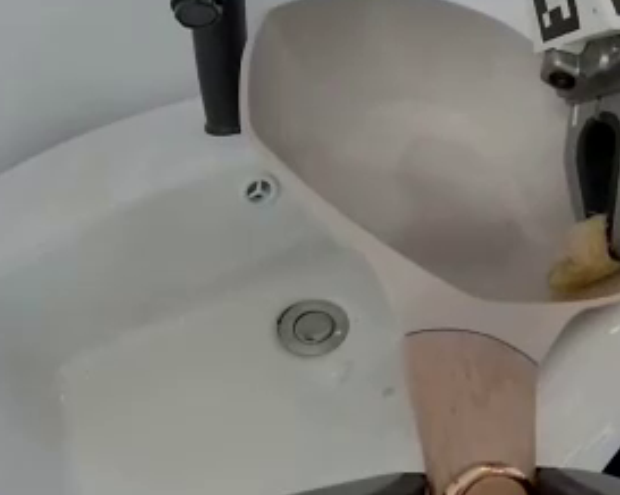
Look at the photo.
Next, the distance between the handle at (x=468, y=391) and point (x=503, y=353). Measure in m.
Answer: 0.018 metres
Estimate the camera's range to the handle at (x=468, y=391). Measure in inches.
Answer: 3.9 inches, roughly.
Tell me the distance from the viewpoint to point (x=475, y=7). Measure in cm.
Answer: Roughly 36.7 centimetres.
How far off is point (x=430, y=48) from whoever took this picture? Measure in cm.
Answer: It's roughly 29.3 centimetres from the lens.
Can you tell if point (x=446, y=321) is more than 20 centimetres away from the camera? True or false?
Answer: false
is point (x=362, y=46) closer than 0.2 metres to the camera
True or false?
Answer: false
